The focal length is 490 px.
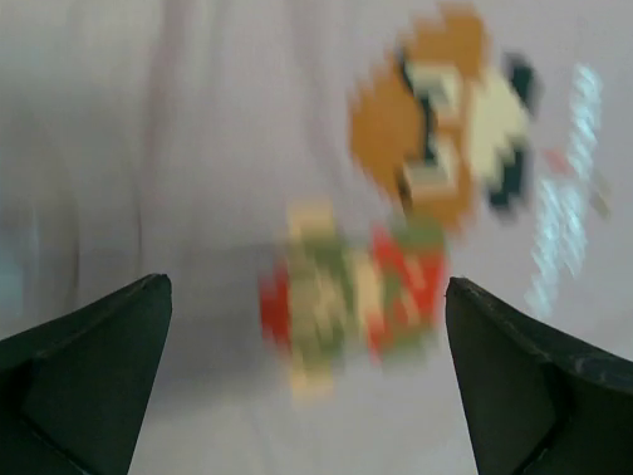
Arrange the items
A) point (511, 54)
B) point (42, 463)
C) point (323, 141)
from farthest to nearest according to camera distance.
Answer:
point (511, 54) > point (323, 141) > point (42, 463)

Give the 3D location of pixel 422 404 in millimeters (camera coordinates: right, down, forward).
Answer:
(61, 96, 283)

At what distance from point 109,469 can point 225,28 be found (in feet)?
0.504

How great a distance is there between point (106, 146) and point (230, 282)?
75mm

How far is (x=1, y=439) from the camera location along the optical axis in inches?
2.94

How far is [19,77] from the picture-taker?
16.7 cm

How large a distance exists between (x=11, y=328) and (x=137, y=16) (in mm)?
125

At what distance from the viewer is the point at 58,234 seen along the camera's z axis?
185 millimetres

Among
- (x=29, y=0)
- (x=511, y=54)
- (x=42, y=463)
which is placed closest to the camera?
(x=42, y=463)

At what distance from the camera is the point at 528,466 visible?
0.088 metres

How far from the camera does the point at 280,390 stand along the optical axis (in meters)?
0.242

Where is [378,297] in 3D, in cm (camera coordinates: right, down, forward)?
(3.2, 3.0, 25.1)

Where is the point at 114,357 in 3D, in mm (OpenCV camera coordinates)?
(-46, 27, 112)

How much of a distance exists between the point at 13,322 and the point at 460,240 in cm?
20.8

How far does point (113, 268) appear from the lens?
19.6cm

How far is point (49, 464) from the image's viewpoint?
0.286 feet

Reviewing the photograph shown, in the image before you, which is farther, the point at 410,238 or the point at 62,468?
the point at 410,238

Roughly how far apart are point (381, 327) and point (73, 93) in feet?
0.574

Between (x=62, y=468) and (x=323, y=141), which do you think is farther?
(x=323, y=141)

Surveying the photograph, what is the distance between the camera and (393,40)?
0.217 meters

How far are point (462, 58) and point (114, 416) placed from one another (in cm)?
20.9

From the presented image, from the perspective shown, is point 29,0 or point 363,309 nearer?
point 29,0

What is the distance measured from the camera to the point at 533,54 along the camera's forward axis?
249 mm
